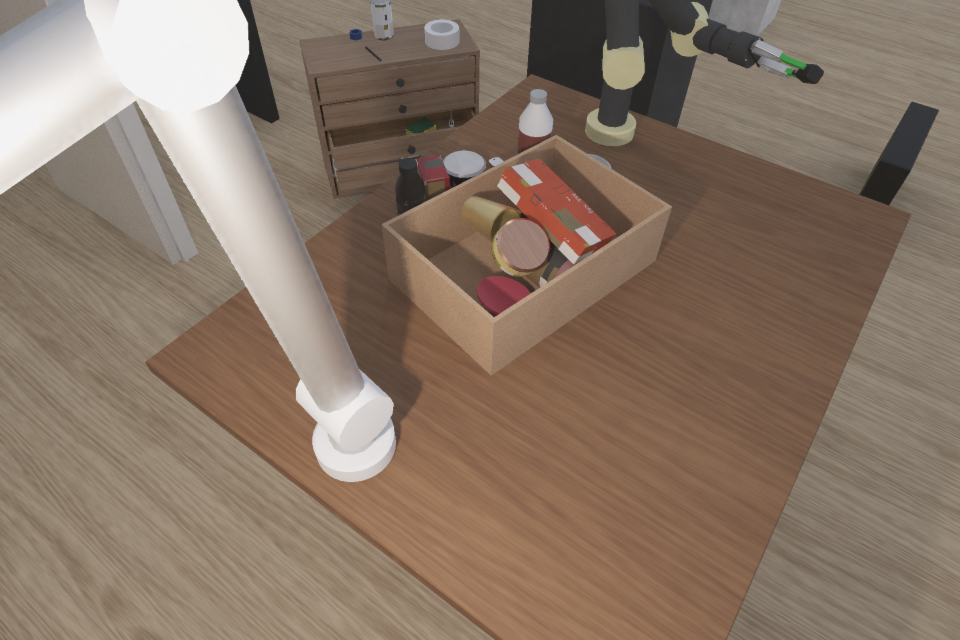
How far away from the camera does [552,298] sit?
932 millimetres

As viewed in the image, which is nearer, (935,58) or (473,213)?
(473,213)

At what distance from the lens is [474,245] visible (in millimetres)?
1128

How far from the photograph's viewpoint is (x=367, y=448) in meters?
0.83

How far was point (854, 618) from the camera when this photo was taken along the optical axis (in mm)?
1448

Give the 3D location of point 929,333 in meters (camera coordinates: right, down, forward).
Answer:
(1.403, 0.042, 2.001)

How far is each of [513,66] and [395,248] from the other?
7.716 feet

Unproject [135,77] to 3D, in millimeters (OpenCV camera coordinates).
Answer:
(-194, -136, 361)

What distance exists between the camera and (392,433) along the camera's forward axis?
84.6cm

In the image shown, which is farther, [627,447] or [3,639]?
[3,639]

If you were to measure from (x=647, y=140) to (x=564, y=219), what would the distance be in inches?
19.62

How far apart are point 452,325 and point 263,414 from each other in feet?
0.98

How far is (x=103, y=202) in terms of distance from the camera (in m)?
2.18

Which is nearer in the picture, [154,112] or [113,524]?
[154,112]

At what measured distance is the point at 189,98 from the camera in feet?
1.28

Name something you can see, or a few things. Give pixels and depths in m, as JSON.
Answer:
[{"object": "coaster", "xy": [500, 293], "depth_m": 1.004}, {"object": "box", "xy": [555, 209], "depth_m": 0.976}]

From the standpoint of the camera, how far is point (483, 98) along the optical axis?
286.0 cm

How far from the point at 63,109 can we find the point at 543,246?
2.274ft
